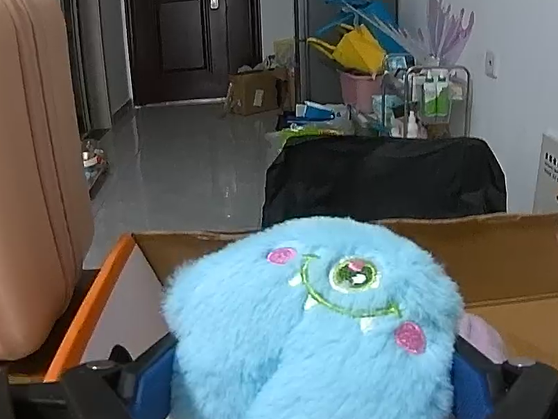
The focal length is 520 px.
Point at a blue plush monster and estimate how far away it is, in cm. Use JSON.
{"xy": [314, 331], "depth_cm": 12.6}
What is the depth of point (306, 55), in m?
2.755
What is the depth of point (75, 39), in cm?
307.9
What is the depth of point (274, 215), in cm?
103.8
